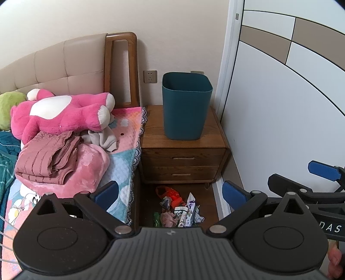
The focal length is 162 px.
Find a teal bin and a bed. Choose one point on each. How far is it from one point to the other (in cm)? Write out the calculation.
Teal bin: at (186, 105), depth ≈ 67.8 cm
Bed: at (121, 151), depth ≈ 76.1 cm
Difference across the image ≈ 36.9 cm
Depth difference = 76.1 - 67.8 = 8.3 cm
Total distance = √(difference across the image² + depth difference²) = √(36.9² + 8.3²) = 37.8 cm
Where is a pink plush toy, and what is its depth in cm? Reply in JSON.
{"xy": [62, 113], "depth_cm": 64.2}
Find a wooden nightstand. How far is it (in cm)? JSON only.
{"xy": [183, 151], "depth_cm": 84.6}
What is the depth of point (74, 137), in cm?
61.0
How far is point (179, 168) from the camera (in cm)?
96.5
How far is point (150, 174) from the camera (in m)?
0.991
